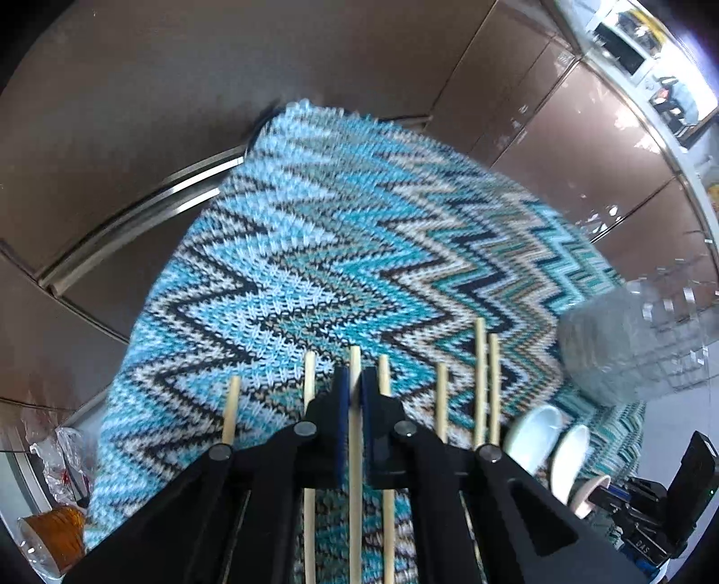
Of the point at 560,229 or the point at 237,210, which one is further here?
the point at 560,229

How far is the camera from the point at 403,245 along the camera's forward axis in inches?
7.13

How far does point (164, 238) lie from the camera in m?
0.234

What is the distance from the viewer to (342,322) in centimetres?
15.2

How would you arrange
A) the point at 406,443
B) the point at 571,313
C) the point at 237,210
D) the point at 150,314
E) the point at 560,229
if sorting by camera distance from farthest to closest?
the point at 560,229 → the point at 571,313 → the point at 237,210 → the point at 150,314 → the point at 406,443

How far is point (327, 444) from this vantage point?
74 millimetres

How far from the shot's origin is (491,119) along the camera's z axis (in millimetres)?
500

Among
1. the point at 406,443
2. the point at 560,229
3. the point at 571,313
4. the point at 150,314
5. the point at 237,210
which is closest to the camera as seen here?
the point at 406,443

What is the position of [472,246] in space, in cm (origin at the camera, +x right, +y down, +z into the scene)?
(9.0, -4.3, 19.8)

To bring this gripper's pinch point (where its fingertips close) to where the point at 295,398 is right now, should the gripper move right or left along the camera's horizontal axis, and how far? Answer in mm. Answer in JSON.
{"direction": "left", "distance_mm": 30}

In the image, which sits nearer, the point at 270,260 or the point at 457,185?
the point at 270,260

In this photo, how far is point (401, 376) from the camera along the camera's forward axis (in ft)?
0.488

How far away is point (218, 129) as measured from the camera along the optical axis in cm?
18.8

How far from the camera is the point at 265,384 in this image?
0.424 feet

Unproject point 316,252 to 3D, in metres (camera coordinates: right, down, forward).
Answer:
(-0.024, -0.030, 0.163)

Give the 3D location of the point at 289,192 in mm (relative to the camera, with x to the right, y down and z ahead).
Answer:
(-45, -75, 175)

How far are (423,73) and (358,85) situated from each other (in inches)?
4.28

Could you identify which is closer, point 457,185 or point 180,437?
point 180,437

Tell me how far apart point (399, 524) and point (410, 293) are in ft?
0.461

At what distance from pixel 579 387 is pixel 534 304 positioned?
9.1 centimetres

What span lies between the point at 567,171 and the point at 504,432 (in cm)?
91.7

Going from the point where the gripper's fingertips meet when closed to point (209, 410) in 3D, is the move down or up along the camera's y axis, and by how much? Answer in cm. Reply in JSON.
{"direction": "down", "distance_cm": 1.9}

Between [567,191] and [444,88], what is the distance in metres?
0.675

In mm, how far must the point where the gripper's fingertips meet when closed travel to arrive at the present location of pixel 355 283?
56

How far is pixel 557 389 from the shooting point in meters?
0.176

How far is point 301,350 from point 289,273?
45 mm

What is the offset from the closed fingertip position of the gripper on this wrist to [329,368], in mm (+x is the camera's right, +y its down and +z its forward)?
(-14, 0, 11)
